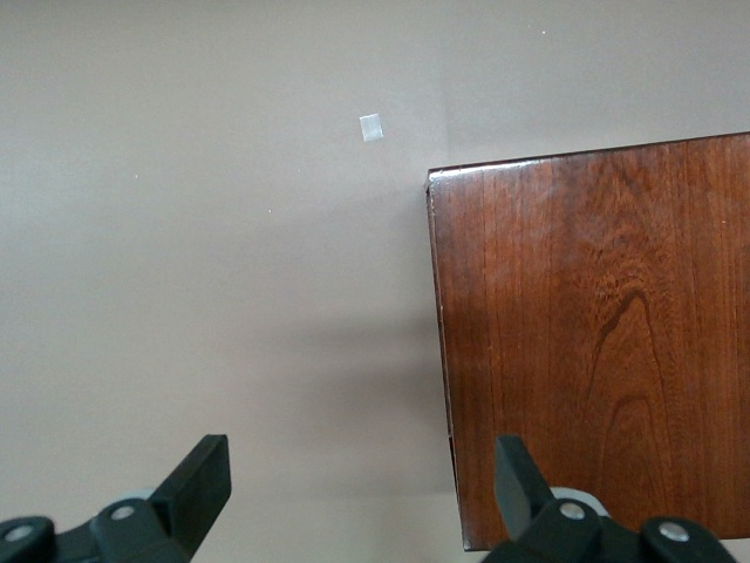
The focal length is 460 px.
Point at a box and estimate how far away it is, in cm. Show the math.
Pixel: (598, 340)
Edges: (587, 152), (602, 499)
Apparent span = √((602 − 587)² + (499 − 152)²) = 347 px
True span ≈ 29.7 cm
Depth = focal length × true span ÷ apparent span = 460 × 29.7 ÷ 347 = 39.4 cm
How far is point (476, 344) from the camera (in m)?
0.38
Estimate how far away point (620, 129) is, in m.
0.54
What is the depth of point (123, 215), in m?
0.60
